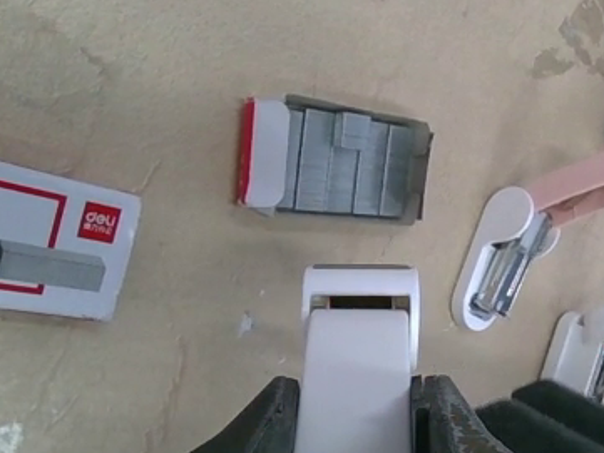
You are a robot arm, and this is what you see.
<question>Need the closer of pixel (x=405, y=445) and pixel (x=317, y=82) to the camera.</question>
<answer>Pixel (x=405, y=445)</answer>
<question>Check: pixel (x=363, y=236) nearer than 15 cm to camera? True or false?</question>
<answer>False</answer>
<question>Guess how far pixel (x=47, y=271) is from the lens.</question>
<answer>About 19.7 cm</answer>
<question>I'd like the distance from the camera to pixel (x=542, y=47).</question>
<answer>About 33.1 cm</answer>
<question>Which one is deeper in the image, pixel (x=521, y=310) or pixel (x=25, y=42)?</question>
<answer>Pixel (x=521, y=310)</answer>
